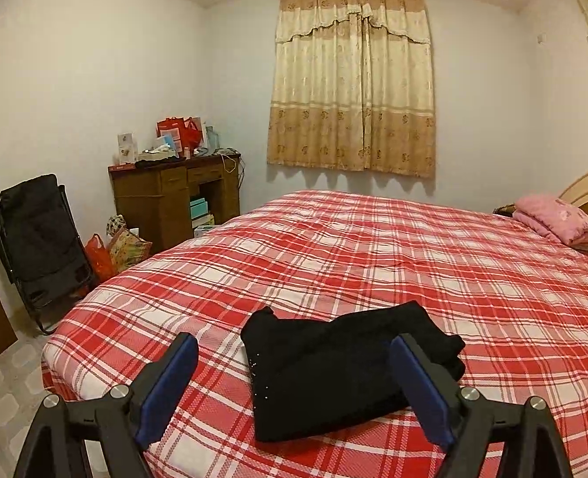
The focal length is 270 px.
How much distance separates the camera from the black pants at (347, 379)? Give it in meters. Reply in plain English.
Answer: Looks like 0.265 metres.
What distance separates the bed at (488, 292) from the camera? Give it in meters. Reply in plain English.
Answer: 0.498 metres.
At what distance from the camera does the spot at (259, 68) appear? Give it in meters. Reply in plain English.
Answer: The camera is 2.346 metres from the spot at (259, 68).
